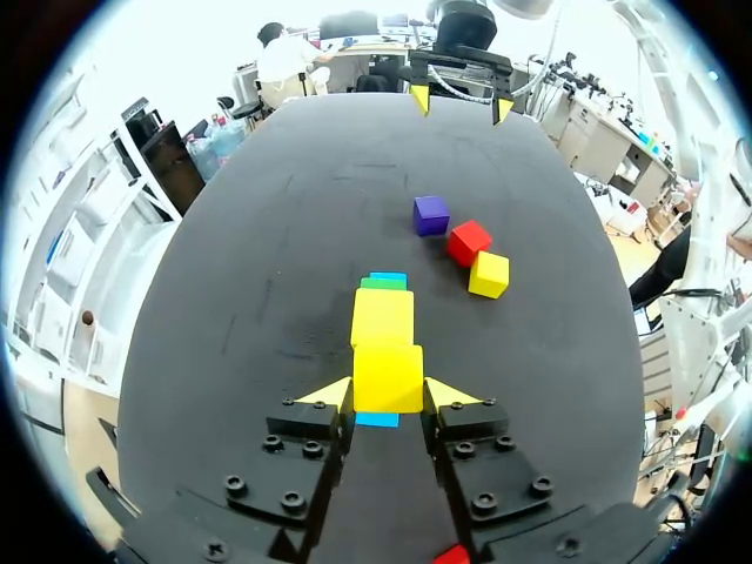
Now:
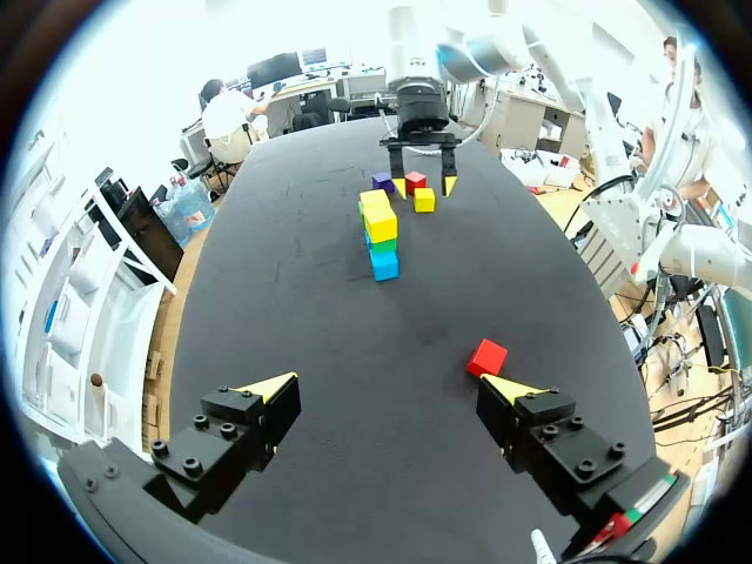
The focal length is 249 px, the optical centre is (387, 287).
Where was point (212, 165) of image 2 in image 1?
[259, 108]
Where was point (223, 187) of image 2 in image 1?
hidden
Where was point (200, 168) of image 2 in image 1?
[247, 109]
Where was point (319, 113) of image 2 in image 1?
[387, 78]
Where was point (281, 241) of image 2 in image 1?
[247, 279]
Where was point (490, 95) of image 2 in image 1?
[577, 111]
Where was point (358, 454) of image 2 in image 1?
out of view
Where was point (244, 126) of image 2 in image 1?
[301, 75]
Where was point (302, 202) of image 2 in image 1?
[299, 211]
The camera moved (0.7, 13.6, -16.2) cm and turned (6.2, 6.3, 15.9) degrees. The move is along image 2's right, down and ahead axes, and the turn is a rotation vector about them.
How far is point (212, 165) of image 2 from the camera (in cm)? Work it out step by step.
Match in image 1: (259, 108)
Lens distortion: too large to triangulate
Depth ≈ 162.1 cm
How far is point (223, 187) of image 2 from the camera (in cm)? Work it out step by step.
Match in image 1: hidden, so can't triangulate
Depth ≈ 195.9 cm
